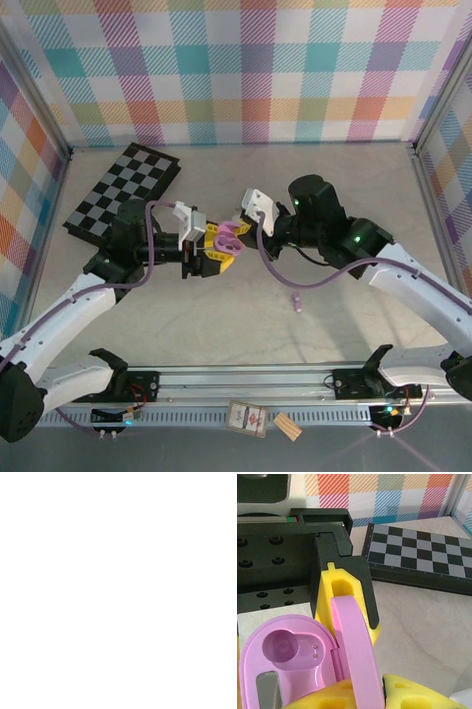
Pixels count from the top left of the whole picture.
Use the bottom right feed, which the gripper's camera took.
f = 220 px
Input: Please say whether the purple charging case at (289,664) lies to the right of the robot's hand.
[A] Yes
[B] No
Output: [B]
